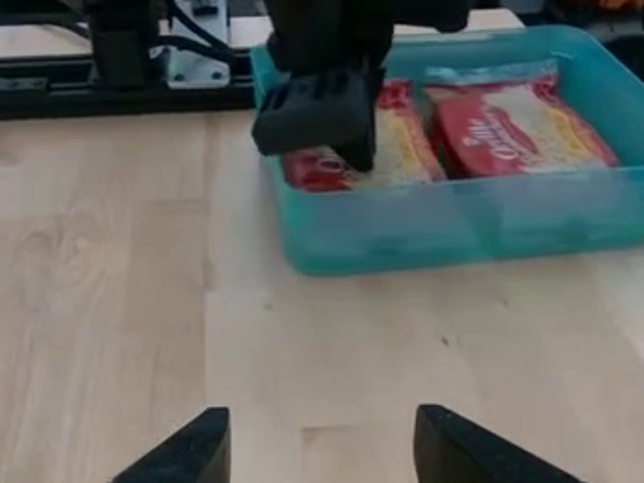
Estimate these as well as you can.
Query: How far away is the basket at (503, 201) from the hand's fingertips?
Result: 10.8 inches
